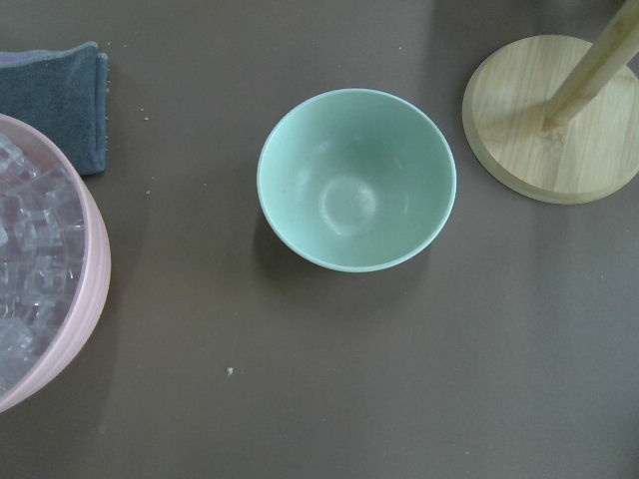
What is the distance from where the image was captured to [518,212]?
0.361 meters

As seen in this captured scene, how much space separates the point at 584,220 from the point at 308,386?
0.247m

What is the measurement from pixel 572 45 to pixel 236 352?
0.372 metres

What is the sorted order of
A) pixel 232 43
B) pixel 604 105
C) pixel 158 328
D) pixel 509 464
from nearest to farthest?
1. pixel 509 464
2. pixel 158 328
3. pixel 604 105
4. pixel 232 43

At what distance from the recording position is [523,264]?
0.349 meters

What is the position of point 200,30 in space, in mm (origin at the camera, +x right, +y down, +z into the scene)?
(-109, -188, 417)

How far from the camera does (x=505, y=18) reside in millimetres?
410

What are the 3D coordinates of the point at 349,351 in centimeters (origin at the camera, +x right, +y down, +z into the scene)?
(2.1, 8.3, 33.6)

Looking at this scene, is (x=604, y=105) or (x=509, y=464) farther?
(x=604, y=105)

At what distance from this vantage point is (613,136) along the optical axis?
1.194 feet

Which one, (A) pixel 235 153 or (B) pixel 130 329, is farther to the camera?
(A) pixel 235 153

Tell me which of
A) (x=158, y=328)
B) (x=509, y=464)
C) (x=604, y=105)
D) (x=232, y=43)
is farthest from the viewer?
(x=232, y=43)

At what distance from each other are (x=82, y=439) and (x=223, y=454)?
101 mm

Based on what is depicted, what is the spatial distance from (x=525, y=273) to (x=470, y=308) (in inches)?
1.99

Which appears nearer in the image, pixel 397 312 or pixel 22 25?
pixel 397 312

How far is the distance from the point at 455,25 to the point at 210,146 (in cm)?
24.1

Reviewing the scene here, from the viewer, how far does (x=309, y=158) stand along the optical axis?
0.350 metres

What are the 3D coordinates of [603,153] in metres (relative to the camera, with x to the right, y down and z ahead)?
(0.221, -0.066, 0.360)

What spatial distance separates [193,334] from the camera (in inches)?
13.47

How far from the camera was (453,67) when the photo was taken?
398mm

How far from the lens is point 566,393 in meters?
0.323

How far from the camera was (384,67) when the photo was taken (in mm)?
400

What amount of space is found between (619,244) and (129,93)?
16.47 inches
